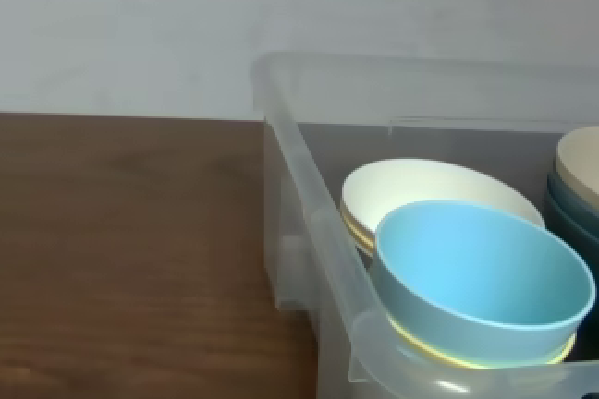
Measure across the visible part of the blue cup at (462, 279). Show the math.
Real size ≈ 7.2 cm
Edge pixels: (376, 243), (575, 328)
Size in the image = √((575 − 376)² + (328 − 243)²) = 216 px
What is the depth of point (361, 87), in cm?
39.2
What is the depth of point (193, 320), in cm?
36.0
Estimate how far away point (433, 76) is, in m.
0.398
